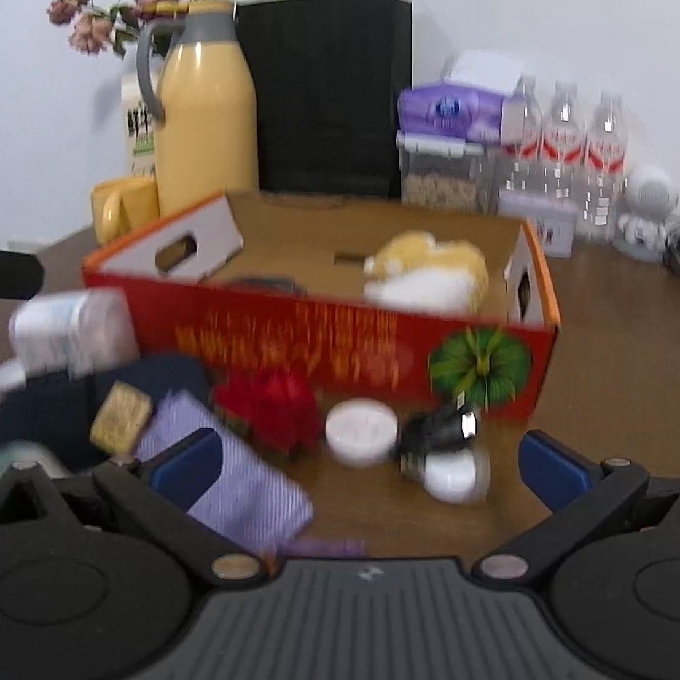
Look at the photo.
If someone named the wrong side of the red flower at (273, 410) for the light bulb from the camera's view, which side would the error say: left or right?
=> left
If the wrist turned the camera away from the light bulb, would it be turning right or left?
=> left
